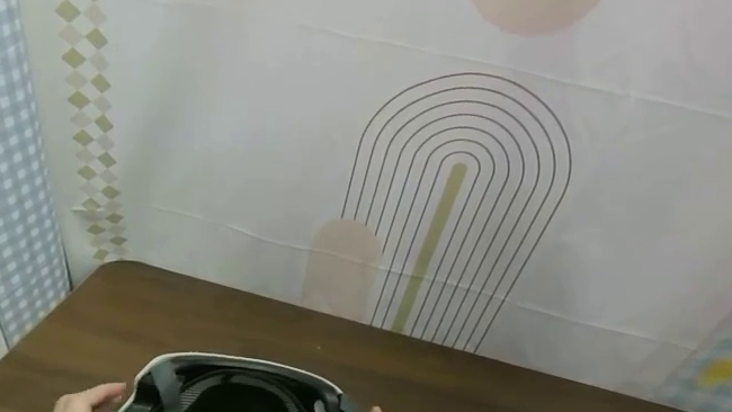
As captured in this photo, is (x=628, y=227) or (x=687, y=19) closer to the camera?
(x=687, y=19)

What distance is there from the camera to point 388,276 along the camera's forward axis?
2.394 feet

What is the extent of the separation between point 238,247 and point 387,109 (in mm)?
301

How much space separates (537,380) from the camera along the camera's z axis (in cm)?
73.3

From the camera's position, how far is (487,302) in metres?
0.725

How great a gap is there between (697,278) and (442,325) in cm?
32.2

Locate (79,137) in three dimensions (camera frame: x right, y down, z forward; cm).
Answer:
(-34.6, -9.1, 65.7)

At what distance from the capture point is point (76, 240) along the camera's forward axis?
73.2 centimetres

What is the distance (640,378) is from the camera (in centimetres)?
74.0

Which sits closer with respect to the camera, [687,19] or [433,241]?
[687,19]

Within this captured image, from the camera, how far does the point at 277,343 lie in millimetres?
700

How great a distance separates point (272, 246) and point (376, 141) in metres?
0.222

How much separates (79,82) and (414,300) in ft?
1.678

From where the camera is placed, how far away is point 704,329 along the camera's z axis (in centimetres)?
68.3

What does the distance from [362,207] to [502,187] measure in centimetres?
17.0

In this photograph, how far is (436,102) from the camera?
60.5 cm

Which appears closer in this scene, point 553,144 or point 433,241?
point 553,144

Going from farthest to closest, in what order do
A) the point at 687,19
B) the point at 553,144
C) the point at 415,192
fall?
the point at 415,192
the point at 553,144
the point at 687,19

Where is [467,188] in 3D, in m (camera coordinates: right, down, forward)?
(0.121, -0.022, 0.652)

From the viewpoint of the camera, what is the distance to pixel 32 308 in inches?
25.21

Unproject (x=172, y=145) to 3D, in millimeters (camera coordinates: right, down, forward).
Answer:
(-242, -83, 679)

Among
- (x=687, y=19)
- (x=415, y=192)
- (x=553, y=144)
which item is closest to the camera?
(x=687, y=19)

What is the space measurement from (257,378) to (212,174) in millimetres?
319
